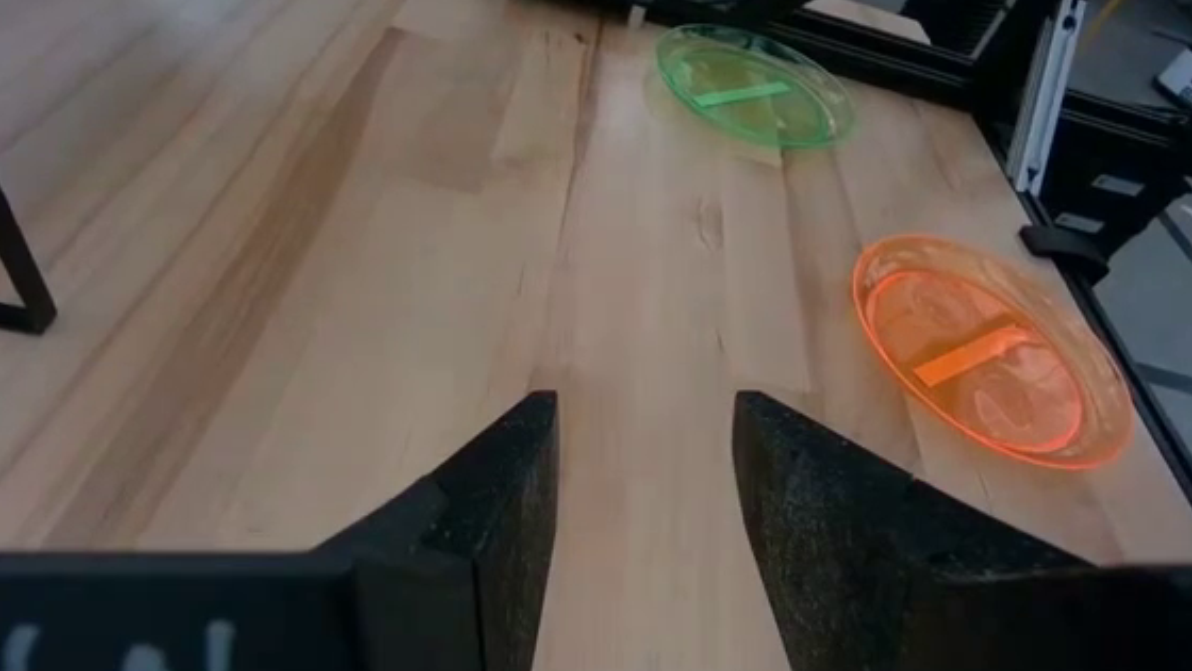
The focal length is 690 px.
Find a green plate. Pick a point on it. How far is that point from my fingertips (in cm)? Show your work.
Where the fingertips would meet: at (658, 430), depth ≈ 11.0 cm
Green plate: at (739, 77), depth ≈ 52.7 cm
Forward = object depth - fingertip depth = 52.7 - 11.0 = 41.7 cm
Right of the fingertips ≈ 10.1 cm
Down from the fingertips ≈ -19.7 cm
Total distance = sqrt(forward^2 + right^2 + down^2) = sqrt(41.7^2 + 10.1^2 + (-19.7)^2) = 47.2 cm
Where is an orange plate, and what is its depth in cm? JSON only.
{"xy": [999, 358], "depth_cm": 37.8}
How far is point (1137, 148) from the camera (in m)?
0.61
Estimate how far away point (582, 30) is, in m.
0.52
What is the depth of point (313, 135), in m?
0.37
